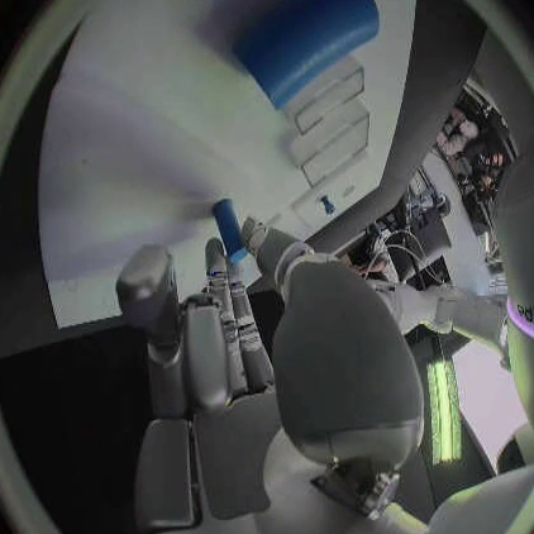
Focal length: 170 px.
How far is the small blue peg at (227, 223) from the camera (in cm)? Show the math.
Physical size ≈ 4.3 cm
Edge pixels: (219, 200), (240, 261)
Apparent size = sqrt((240 - 219)^2 + (261 - 200)^2) = 65 px
Distance from the camera = focal length * physical size / apparent size = 170 * 4.3 / 65 = 11.2 cm
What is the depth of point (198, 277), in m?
0.229
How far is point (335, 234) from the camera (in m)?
0.468
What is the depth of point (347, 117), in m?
0.097
